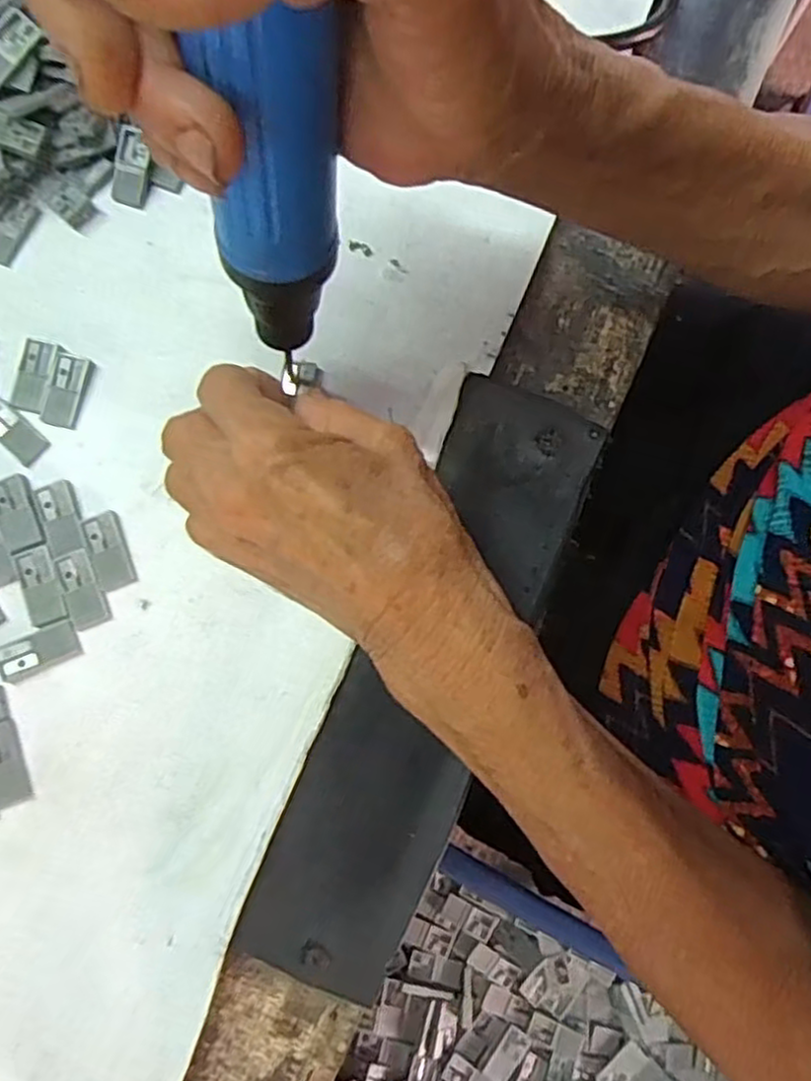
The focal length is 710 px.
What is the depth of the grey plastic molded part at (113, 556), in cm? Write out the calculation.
Endpoints: (96, 515), (120, 589)
True size ≈ 2.9 cm
Size in the image = √((120 − 96)² + (589 − 515)²) = 78 px
Distance from the camera = focal length × true size / size in the image = 710 × 2.9 / 78 = 26.4 cm
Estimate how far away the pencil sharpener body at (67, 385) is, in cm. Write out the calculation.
Endpoints: (77, 356), (54, 427)
True size ≈ 2.9 cm
Size in the image = √((77 − 54)² + (427 − 356)²) = 75 px
Distance from the camera = focal length × true size / size in the image = 710 × 2.9 / 75 = 27.5 cm
